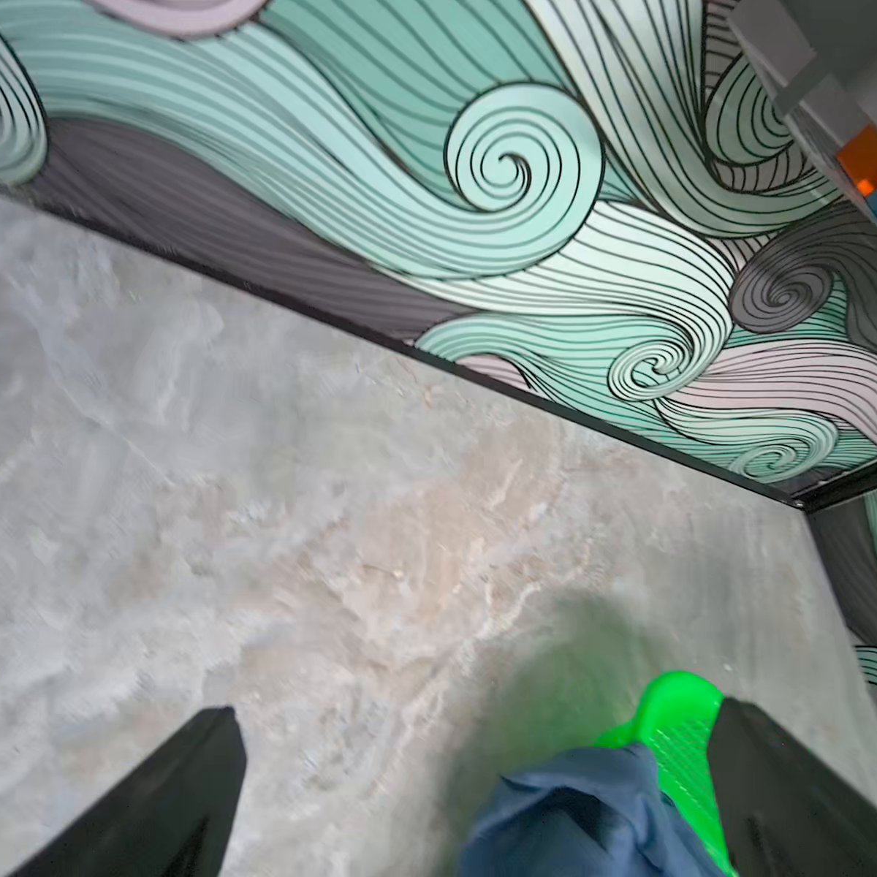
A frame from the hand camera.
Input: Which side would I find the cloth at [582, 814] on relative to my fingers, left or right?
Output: Right.
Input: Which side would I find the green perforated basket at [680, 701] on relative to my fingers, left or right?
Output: Right.
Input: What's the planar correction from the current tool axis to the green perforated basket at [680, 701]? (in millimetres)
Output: You'd move 166 mm right and 264 mm down.
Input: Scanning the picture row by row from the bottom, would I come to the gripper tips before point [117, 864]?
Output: No.
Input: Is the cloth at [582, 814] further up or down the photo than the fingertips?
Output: In the photo, the cloth at [582, 814] appears further down.
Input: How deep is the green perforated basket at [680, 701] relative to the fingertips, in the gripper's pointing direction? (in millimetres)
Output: Estimated 203 mm.
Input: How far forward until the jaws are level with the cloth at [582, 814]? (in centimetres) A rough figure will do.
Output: Around 11 cm to go.
